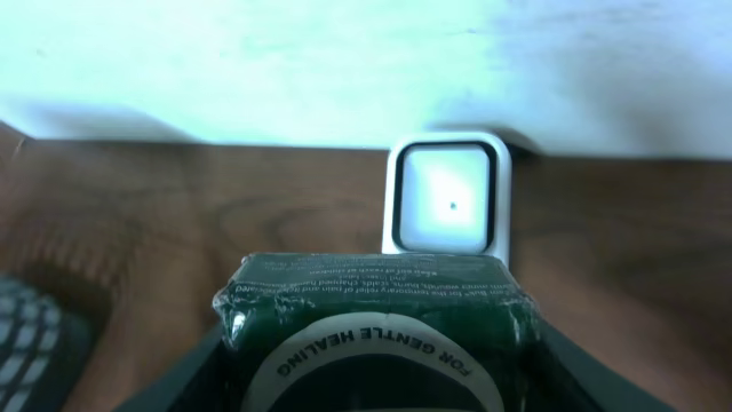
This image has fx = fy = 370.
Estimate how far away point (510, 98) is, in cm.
26.9
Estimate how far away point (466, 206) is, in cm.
24.9
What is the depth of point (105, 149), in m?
0.585
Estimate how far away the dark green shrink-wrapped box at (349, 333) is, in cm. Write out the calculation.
Real size ≈ 6.2 cm
Edge pixels: (224, 333), (538, 333)
Size in pixels = 538 − 224 = 314 px
Distance from the camera = focal length × real size ÷ size in pixels = 370 × 6.2 ÷ 314 = 7.3 cm
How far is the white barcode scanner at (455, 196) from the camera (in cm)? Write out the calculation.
Real size ≈ 8.4 cm
Edge pixels: (387, 191), (509, 200)
Size in pixels = √((509 − 387)² + (200 − 191)²) = 122 px
Distance from the camera = focal length × real size ÷ size in pixels = 370 × 8.4 ÷ 122 = 25.5 cm
